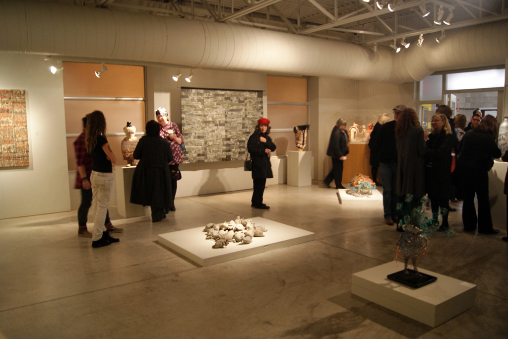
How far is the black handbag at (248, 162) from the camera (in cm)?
711.0
